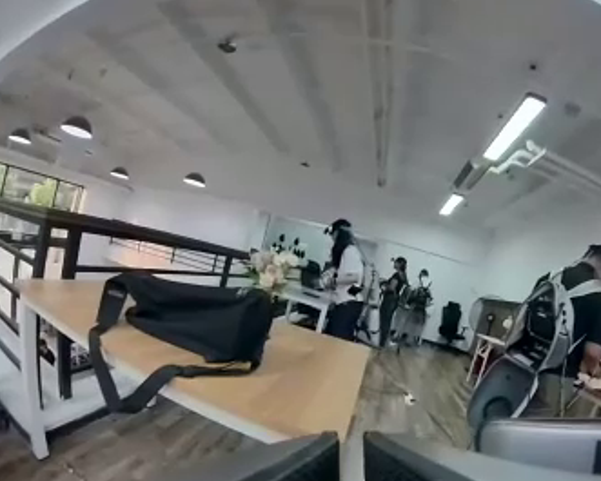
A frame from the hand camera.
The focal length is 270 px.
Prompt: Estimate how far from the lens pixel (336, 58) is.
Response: 324 cm.

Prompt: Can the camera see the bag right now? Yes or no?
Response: Yes.

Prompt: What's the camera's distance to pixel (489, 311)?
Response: 396 cm.

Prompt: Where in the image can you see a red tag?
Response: Not visible.

